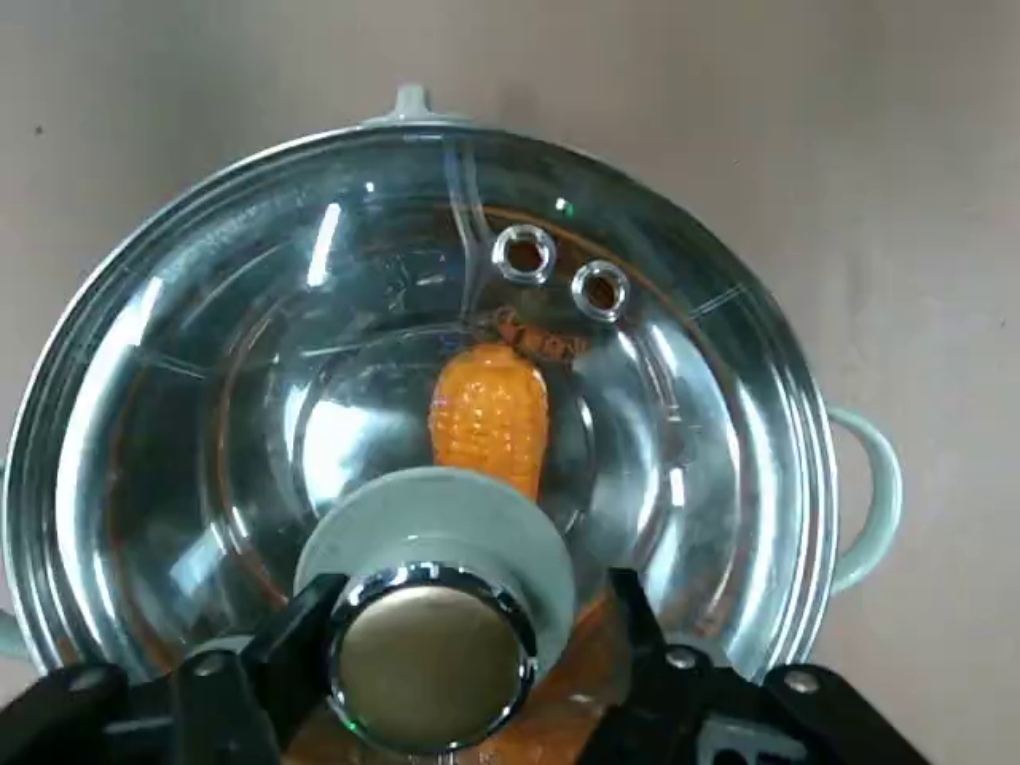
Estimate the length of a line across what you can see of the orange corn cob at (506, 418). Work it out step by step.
Physical span ≈ 4.8 cm
Opposite edges: (430, 402), (549, 427)
Span in pixels = √((549 − 430)² + (427 − 402)²) = 122 px
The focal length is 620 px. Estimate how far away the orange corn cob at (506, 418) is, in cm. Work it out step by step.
Depth = focal length × physical span ÷ span in pixels = 620 × 4.8 ÷ 122 = 24.4 cm
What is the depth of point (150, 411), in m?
0.20
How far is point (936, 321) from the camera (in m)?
0.32
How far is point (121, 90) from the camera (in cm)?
27.7
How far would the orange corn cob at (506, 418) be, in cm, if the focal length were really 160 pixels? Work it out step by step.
Depth = focal length × physical span ÷ span in pixels = 160 × 4.8 ÷ 122 = 6.3 cm
